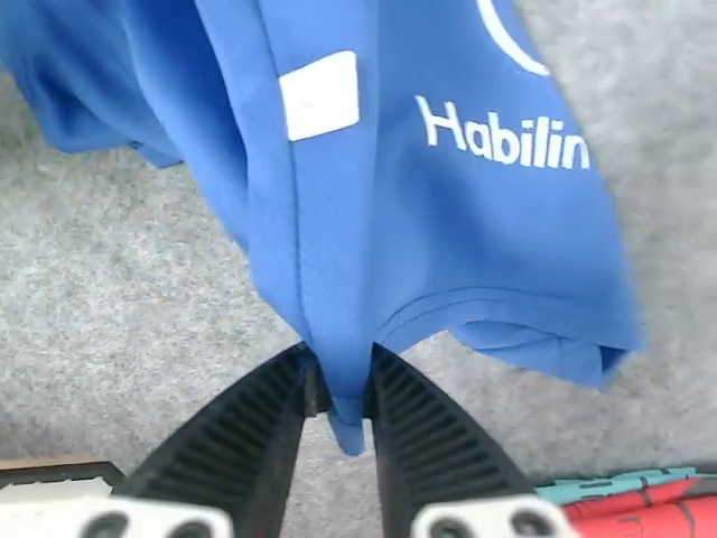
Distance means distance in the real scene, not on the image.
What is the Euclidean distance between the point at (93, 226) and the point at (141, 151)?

4.1 cm.

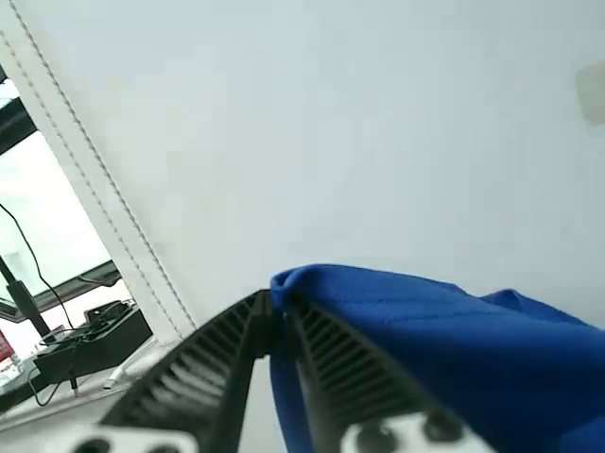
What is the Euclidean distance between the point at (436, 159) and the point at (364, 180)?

7.8 cm.

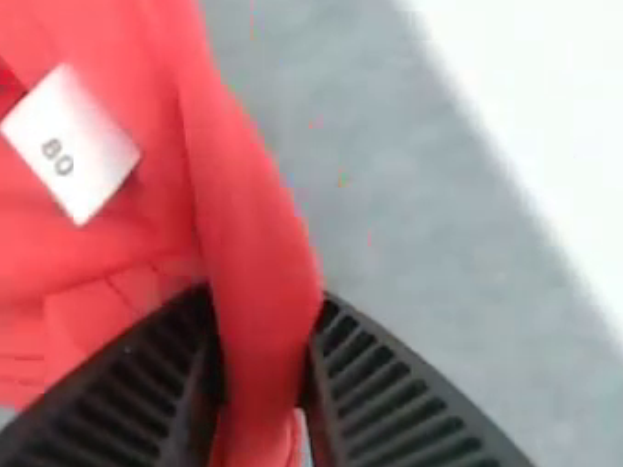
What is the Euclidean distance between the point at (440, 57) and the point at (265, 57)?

13.1 cm.

